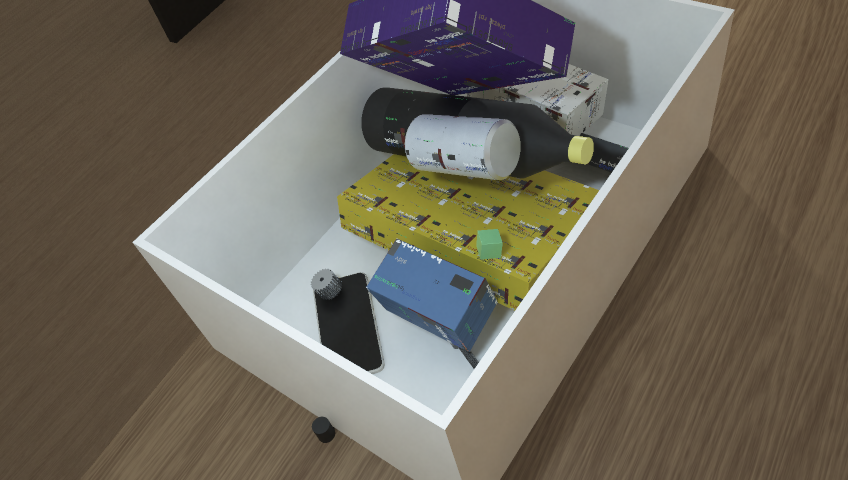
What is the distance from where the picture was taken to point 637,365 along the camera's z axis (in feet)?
2.635

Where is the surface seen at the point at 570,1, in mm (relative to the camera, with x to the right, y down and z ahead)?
(194, -315, 940)

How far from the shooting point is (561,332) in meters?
0.730

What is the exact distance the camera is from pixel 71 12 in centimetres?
330.7

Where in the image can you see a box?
[460,41]

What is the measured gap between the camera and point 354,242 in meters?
0.983

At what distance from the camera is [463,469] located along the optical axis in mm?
633

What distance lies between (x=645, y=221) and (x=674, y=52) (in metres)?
0.227

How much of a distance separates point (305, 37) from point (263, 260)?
2.139 m

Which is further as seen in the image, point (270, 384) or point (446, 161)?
point (270, 384)

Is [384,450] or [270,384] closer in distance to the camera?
[384,450]

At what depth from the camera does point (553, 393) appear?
2.615 feet

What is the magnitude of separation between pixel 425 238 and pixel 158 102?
87.65 inches

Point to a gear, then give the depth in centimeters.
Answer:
(326, 284), 89.7 centimeters

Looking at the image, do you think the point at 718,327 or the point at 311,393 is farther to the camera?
the point at 718,327

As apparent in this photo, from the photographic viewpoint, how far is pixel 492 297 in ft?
2.654

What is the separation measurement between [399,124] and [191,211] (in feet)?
0.926

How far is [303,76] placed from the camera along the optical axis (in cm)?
270.1

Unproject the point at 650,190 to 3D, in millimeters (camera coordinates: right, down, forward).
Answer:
(259, -57, 815)
